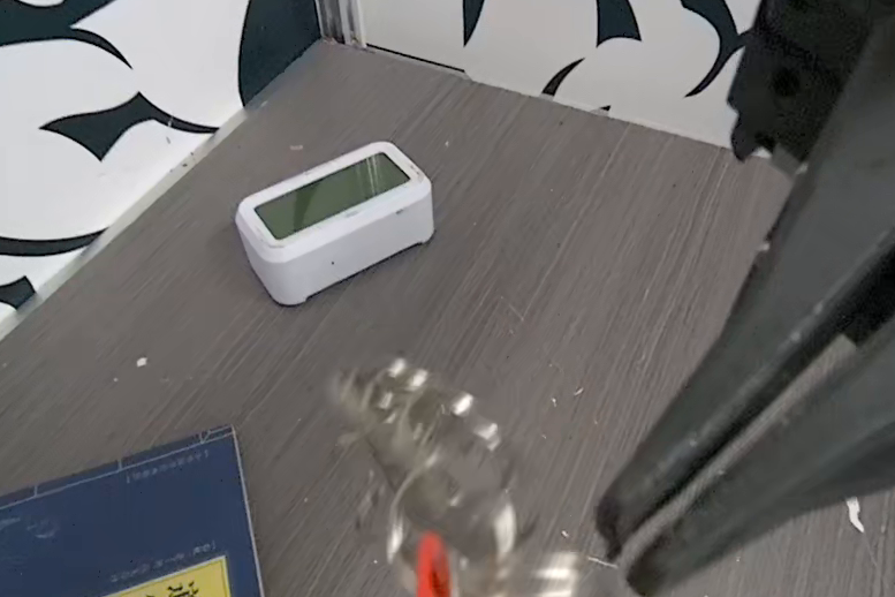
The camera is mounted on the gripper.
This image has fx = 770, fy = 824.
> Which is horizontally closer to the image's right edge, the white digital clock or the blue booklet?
the white digital clock
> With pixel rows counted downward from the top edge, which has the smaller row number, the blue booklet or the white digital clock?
the white digital clock
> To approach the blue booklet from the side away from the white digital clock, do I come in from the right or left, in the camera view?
left
